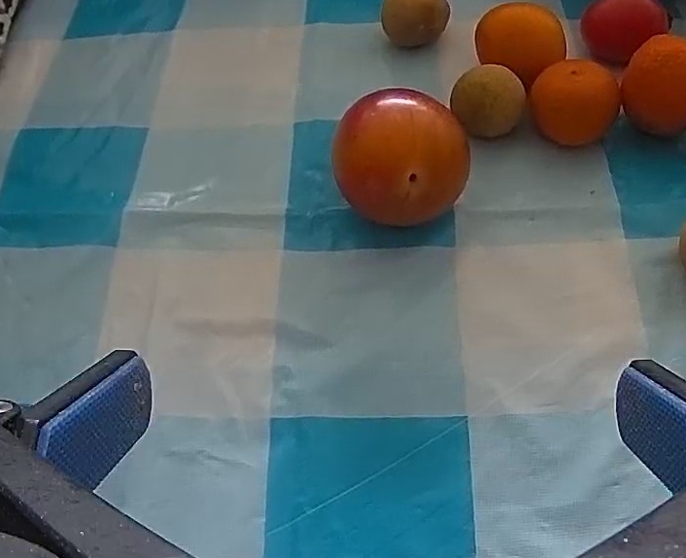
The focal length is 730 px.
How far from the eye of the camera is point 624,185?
0.783 feet

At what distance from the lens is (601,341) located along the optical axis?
21.0 cm

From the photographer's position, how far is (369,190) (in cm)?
21.7

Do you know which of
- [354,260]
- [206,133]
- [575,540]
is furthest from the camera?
[206,133]

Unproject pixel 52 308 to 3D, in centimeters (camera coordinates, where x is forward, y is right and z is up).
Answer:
(23.0, -9.7, -1.2)

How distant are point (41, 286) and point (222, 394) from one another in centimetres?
7.7

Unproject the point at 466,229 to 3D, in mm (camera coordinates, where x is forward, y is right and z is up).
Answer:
(235, 40, 16)

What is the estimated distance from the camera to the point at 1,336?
225 mm

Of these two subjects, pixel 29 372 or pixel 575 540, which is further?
pixel 29 372

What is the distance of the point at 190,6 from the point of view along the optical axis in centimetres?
30.8

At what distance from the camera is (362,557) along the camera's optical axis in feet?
0.604

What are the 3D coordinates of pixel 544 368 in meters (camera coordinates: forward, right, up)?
(0.208, 0.059, -0.027)

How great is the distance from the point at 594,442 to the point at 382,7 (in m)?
0.183

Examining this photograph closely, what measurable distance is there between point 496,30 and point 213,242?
12.7 centimetres

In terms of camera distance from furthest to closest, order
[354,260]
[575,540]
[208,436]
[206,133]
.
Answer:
[206,133] > [354,260] > [208,436] > [575,540]

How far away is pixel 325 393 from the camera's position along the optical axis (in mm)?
210

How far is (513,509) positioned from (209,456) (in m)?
0.086

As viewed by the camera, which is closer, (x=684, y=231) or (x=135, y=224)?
(x=684, y=231)

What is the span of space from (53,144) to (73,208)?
36mm

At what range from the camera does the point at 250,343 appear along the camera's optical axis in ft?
0.722

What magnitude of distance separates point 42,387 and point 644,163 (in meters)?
0.218

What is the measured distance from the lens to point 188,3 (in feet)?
1.018
